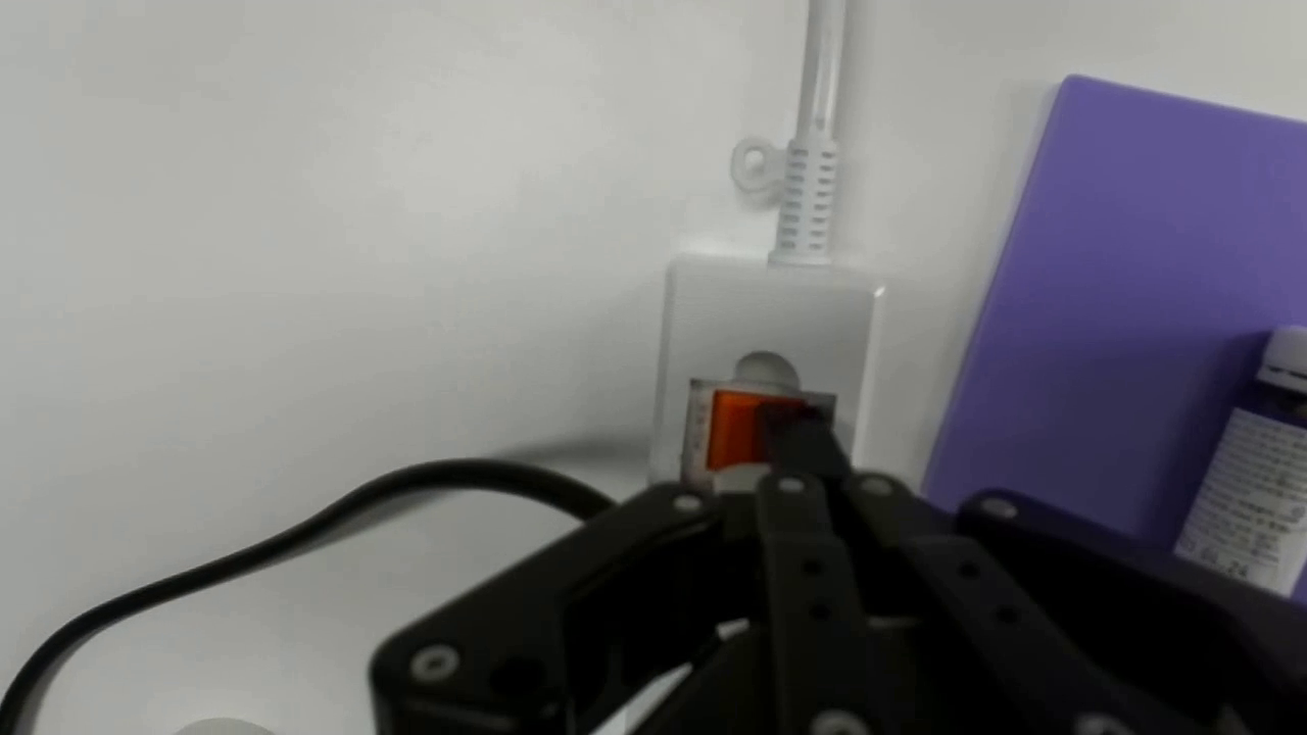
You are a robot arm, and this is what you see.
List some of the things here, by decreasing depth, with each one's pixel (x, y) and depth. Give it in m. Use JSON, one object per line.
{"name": "purple board", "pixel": [1156, 243], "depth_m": 0.189}
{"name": "bottle with white cap", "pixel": [1247, 520], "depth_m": 0.179}
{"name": "white power strip", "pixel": [807, 334], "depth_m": 0.167}

